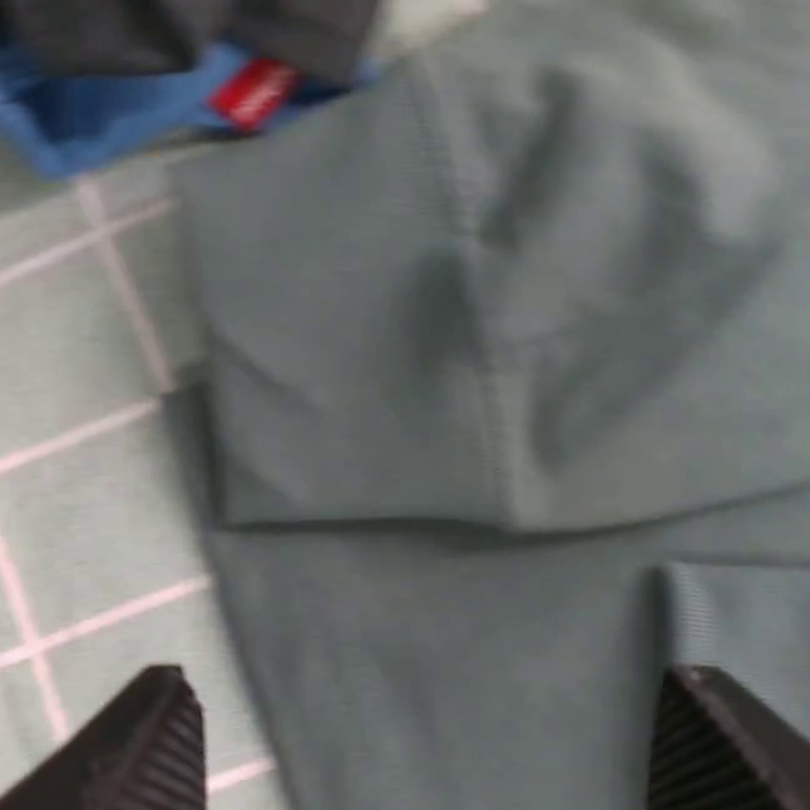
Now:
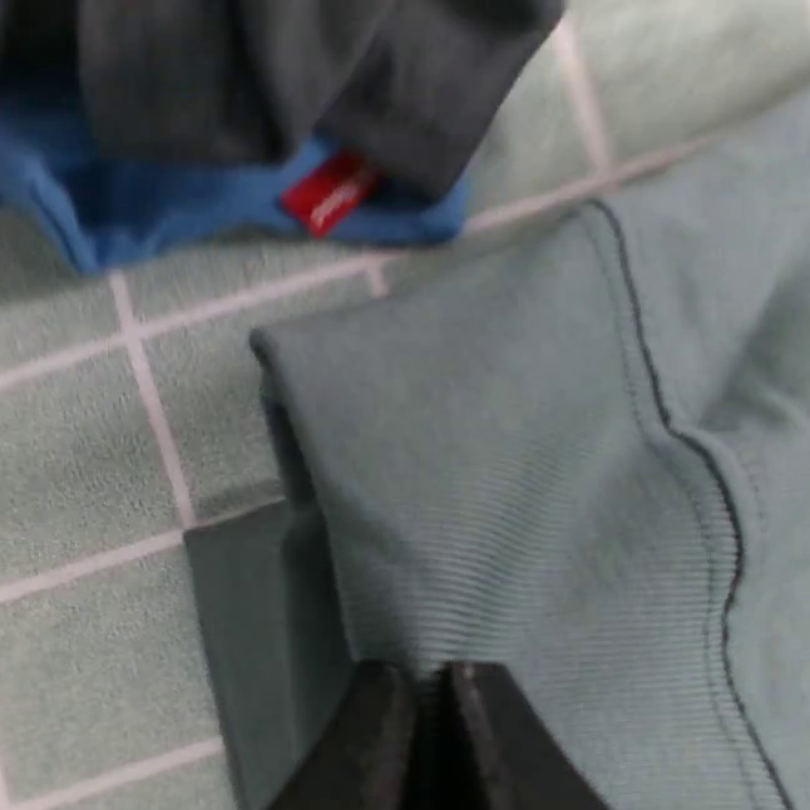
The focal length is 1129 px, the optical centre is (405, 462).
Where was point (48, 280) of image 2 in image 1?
[30, 192]
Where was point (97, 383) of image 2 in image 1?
[76, 274]
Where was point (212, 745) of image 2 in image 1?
[203, 580]
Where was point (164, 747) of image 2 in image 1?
[163, 583]
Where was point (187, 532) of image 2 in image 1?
[163, 396]
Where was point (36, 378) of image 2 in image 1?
[27, 275]
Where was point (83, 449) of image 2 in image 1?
[70, 333]
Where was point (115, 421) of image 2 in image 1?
[95, 306]
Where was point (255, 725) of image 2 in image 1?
[226, 555]
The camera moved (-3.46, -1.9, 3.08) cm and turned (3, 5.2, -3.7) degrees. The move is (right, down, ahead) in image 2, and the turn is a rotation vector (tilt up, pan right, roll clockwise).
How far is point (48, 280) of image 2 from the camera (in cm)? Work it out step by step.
Match in image 1: (30, 192)
Lens distortion: small
Corrected for the turn = (30, 192) rotated by (-3, -5.2, 3.7) degrees = (-65, 218)
Shift in x = -65 - 48 = -113 px
Pixels from centre = -65 - 405 = -470 px
Depth = (focal length * move right - pixels from centre * move ahead) / shift = (1129 * (-3.46) - (-470) * 3.08) / (-113) = (-3906.34 - (-1447.6)) / (-113) = -2458.74 / (-113) = 21.8 cm
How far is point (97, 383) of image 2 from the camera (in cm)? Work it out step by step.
Match in image 1: (76, 274)
Lens distortion: small
Corrected for the turn = (76, 274) rotated by (-3, -5.2, 3.7) degrees = (-24, 305)
Shift in x = -24 - 97 = -121 px
Pixels from centre = -24 - 405 = -429 px
Depth = (focal length * move right - pixels from centre * move ahead) / shift = (1129 * (-3.46) - (-429) * 3.08) / (-121) = (-3906.34 - (-1321.32)) / (-121) = -2585.02 / (-121) = 21.4 cm
